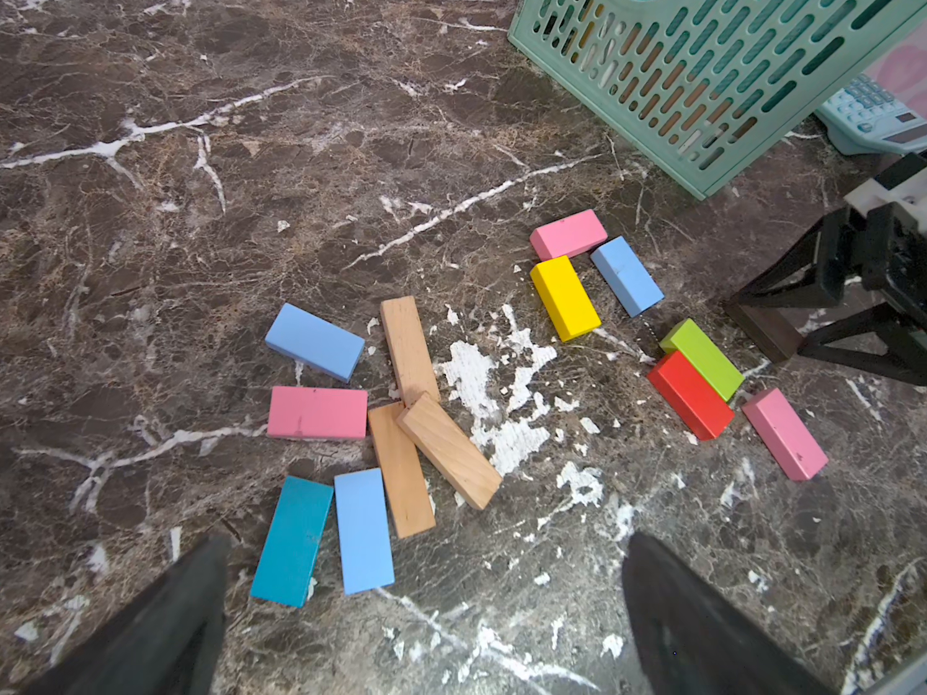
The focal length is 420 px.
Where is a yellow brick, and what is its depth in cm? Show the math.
Location: (554, 278)
Edges: (547, 260), (582, 334)
Apparent size = √((582 - 547)² + (334 - 260)²) = 82 px
Real size ≈ 6.1 cm
Depth = focal length × real size / apparent size = 420 × 6.1 / 82 = 31.2 cm
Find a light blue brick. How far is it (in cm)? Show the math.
Location: (302, 336)
Edges: (273, 323), (356, 361)
Apparent size = √((356 - 273)² + (361 - 323)²) = 91 px
Real size ≈ 6.1 cm
Depth = focal length × real size / apparent size = 420 × 6.1 / 91 = 28.2 cm
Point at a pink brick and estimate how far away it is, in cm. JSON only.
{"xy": [785, 435], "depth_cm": 32.0}
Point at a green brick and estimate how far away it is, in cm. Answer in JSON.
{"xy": [686, 340], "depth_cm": 33.2}
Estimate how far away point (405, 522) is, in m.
0.253
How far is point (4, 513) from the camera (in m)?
0.230
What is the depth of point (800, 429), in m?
0.324
